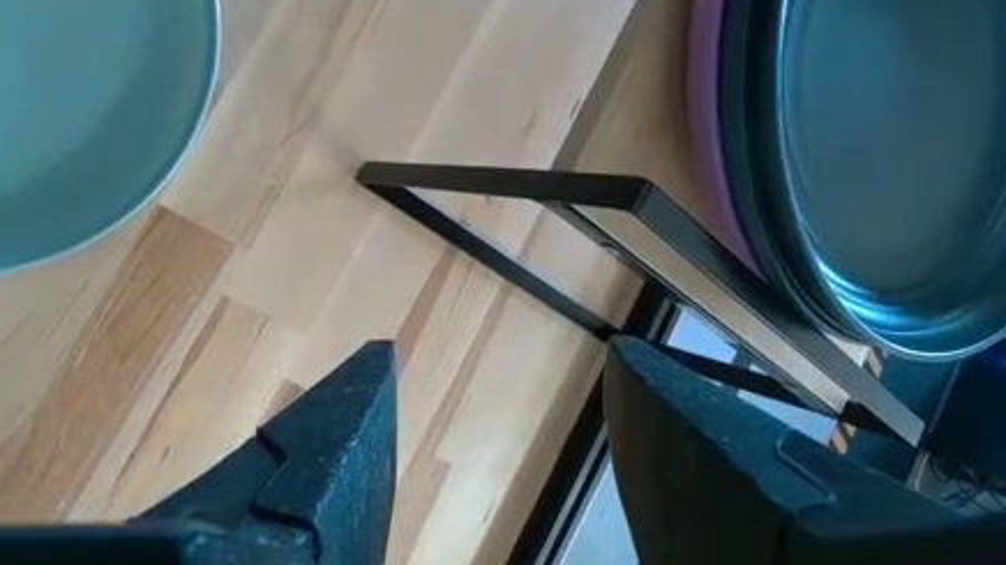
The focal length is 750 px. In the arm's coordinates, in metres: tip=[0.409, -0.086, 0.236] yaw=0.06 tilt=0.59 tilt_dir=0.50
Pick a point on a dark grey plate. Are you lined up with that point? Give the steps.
Dark grey plate: at (942, 68)
Spot straight below the gripper: (163, 227)
Error right in the picture ≈ 0.243 m
Error up in the picture ≈ 0.065 m
Picture right, in the arm's axes = (cos(yaw), sin(yaw)) = (cos(0.06), sin(0.06)) = (0.998, 0.060)
Picture up, in the arm's axes = (-sin(yaw), cos(yaw)) = (-0.060, 0.998)
Move = error right * picture right + error up * picture up = 0.243 * (0.998, 0.060) + 0.065 * (-0.060, 0.998) = (0.239, 0.079) m
New position = tip + move = (0.409, -0.086) + (0.239, 0.079) = (0.648, -0.007) m
Length of the move = sqrt(0.239^2 + 0.079^2) = 0.252 m
Lined up (within 0.02 m)? 0.252 >= 0.02, so no
